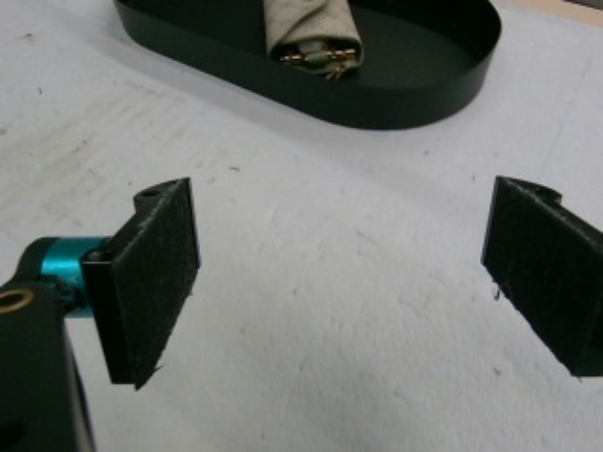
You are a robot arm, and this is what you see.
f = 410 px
Find the real distance, not the image one, between the point at [68, 217] and the tray at [438, 89]. Answer in a sentence.
Answer:
Taking depth into account, the point at [68, 217] and the tray at [438, 89] are 20.6 centimeters apart.
What's the camera depth reading for the pouch at [309, 23]? Answer in a sentence.
Answer:
From where the picture was taken, the pouch at [309, 23] is about 25.7 centimeters away.
Estimate how far the point at [556, 279] lies from the pouch at [309, 23] in the physical scene. Answer in a sentence.
Answer:
The point at [556, 279] lies at a distance from the pouch at [309, 23] of about 22.8 centimeters.
Of the point at [528, 21] and the tray at [438, 89], which lies nearer to the camera? Answer in a sentence.
Answer:
In this photo, of the point at [528, 21] and the tray at [438, 89], the one closer to the camera is the tray at [438, 89].
